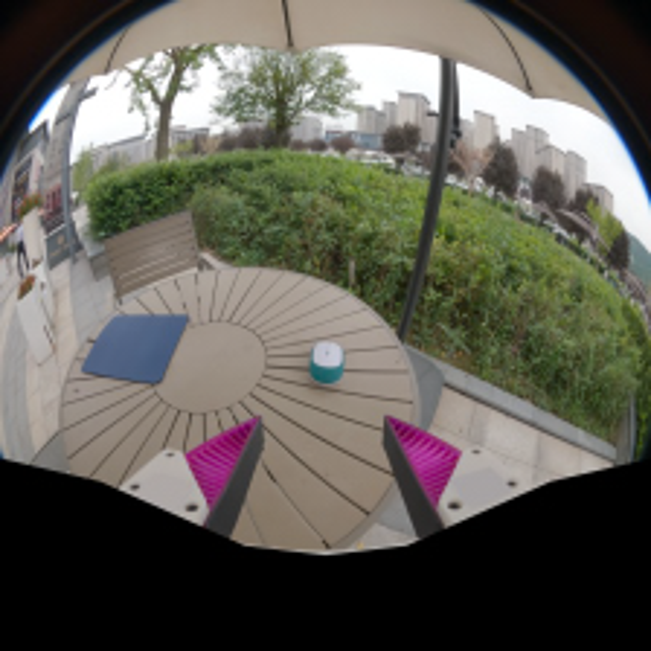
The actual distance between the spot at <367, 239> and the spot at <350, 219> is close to 0.2 m.
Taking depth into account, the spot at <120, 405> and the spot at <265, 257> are 2.1 m apart.
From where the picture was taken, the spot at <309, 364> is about 0.4 m away.
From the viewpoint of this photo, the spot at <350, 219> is 1.8 m away.
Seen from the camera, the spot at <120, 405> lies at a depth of 0.3 m.
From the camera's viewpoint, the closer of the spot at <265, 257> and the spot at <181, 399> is the spot at <181, 399>.
